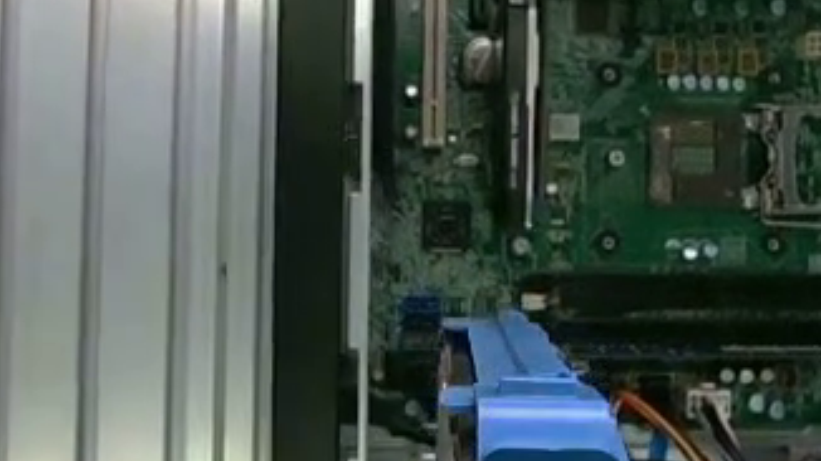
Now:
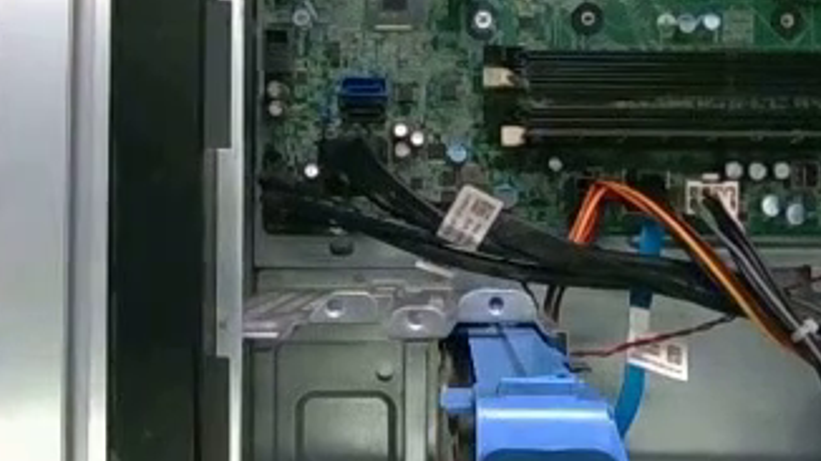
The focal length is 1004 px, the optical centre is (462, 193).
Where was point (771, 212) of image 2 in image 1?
[757, 409]
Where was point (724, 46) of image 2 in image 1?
[720, 267]
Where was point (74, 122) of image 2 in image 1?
[172, 317]
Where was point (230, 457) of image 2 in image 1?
out of view
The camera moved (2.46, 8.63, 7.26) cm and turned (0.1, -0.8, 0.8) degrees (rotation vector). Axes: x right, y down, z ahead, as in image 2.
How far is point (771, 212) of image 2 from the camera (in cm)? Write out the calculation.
In image 1: (757, 409)
Lens distortion: small
Corrected for the turn = (757, 409) rotated by (-0.1, 0.8, -0.8) degrees = (775, 407)
Parallax in y = 407 - 212 = 195 px
Pixels from centre = 407 - 193 = 214 px
Depth = (focal length * move down - pixels from centre * move ahead) / parallax = (1004 * 8.63 - 214 * 7.26) / 195 = (8664.52 - 1553.64) / 195 = 7110.88 / 195 = 36.5 cm
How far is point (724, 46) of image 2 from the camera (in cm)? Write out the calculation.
In image 1: (720, 267)
Lens distortion: small
Corrected for the turn = (720, 267) rotated by (-0.1, 0.8, -0.8) degrees = (736, 265)
Parallax in y = 265 - 46 = 219 px
Pixels from centre = 265 - 193 = 72 px
Depth = (focal length * move down - pixels from centre * move ahead) / parallax = (1004 * 8.63 - 72 * 7.26) / 219 = (8664.52 - 522.72) / 219 = 8141.8 / 219 = 37.2 cm
